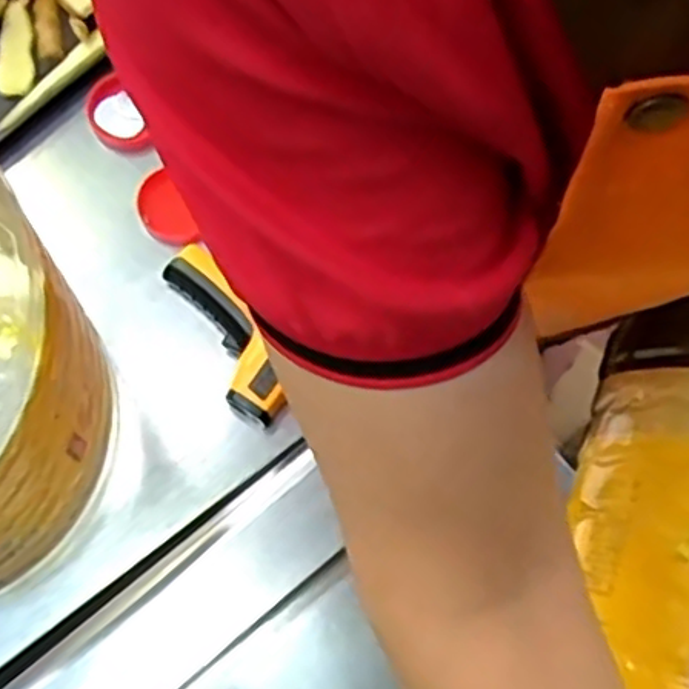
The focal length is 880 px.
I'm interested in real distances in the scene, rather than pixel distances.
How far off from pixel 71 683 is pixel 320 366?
0.446 m

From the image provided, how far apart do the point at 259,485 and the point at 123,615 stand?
13.6cm

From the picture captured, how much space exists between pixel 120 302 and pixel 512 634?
486 millimetres

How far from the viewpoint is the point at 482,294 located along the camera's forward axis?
0.828 feet

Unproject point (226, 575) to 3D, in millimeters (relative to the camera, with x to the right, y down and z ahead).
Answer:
(-87, 169, 638)

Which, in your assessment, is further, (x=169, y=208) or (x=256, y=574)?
(x=169, y=208)

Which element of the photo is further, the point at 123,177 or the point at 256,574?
the point at 123,177

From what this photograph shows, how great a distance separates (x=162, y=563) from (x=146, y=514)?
47mm

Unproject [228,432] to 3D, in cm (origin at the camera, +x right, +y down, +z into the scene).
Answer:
(-9.5, 7.2, 70.9)

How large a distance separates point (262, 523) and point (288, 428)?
3.47 inches

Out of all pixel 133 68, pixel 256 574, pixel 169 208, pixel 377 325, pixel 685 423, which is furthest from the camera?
pixel 169 208

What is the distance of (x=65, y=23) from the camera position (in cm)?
74.7

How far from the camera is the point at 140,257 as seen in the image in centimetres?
72.0

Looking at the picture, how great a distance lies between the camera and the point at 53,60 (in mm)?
755

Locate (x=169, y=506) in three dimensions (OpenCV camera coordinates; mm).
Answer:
(-138, 128, 684)

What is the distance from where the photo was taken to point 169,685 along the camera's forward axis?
61.5cm

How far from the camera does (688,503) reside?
47.7 centimetres

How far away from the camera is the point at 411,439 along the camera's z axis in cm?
29.8

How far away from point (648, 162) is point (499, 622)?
15.6 cm

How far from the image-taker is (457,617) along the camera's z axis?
0.299m

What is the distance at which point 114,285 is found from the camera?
2.330ft

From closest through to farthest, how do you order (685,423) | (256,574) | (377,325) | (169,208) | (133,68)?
(133,68), (377,325), (685,423), (256,574), (169,208)

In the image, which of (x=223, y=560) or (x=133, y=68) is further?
(x=223, y=560)
